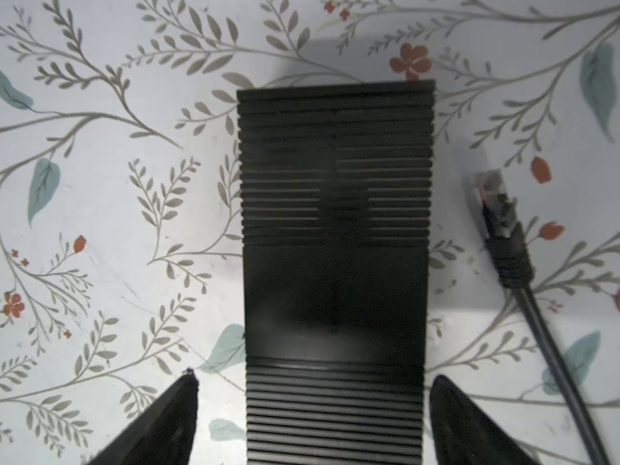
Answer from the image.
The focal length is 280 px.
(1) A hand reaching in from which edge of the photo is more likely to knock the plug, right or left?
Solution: Right.
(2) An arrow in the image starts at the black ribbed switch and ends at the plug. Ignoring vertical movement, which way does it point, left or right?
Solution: Right.
